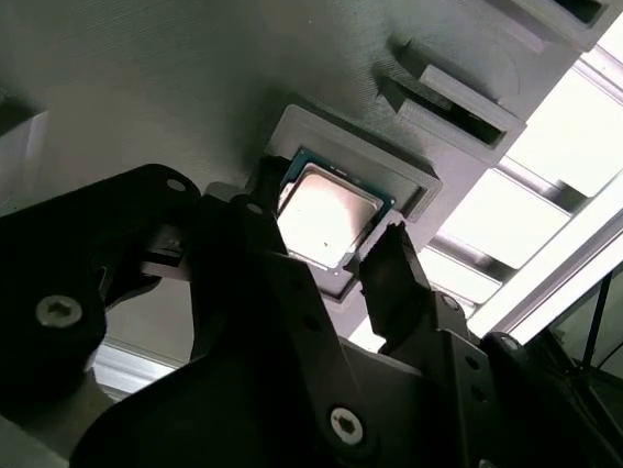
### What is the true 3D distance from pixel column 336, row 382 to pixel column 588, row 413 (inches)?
about 44 inches

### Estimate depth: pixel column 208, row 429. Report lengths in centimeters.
about 6 centimeters

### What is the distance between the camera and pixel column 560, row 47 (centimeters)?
about 13 centimeters

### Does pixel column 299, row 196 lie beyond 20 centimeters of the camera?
no

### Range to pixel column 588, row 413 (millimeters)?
about 944 millimeters

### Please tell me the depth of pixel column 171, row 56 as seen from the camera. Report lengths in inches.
about 5 inches

